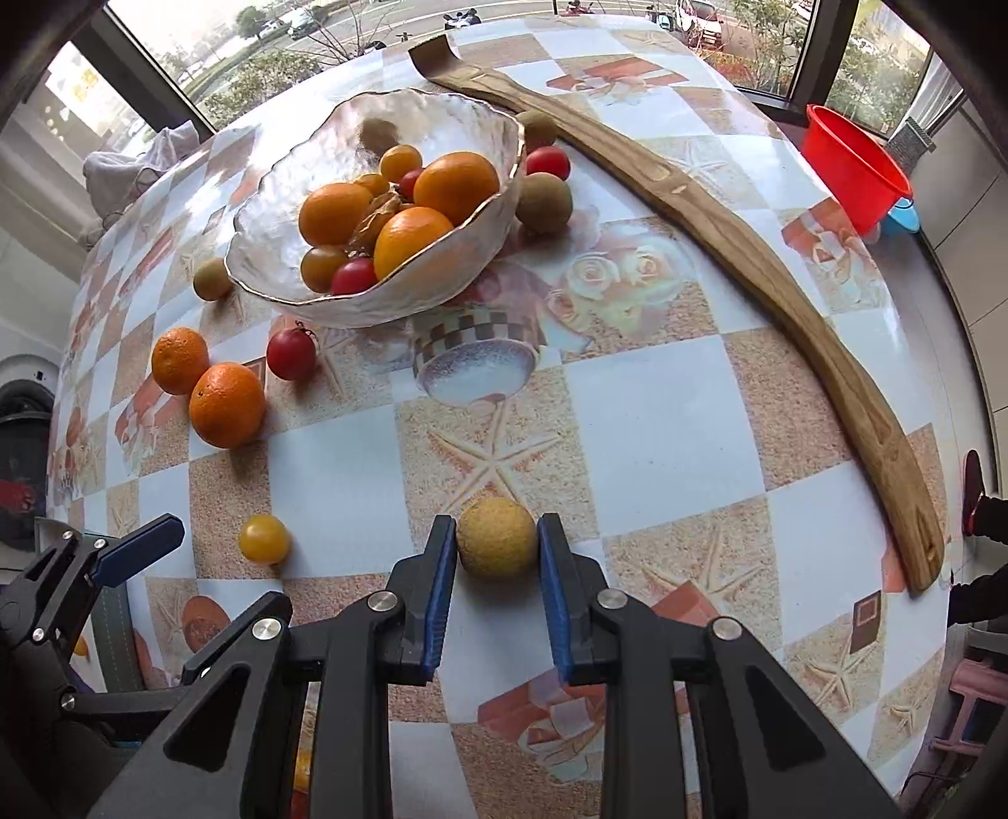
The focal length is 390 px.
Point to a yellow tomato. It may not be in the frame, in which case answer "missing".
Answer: (263, 539)
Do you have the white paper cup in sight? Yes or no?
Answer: No
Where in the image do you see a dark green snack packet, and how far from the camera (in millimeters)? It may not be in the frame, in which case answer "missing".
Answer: missing
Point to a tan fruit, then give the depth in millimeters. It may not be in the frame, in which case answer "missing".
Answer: (496, 536), 106 mm
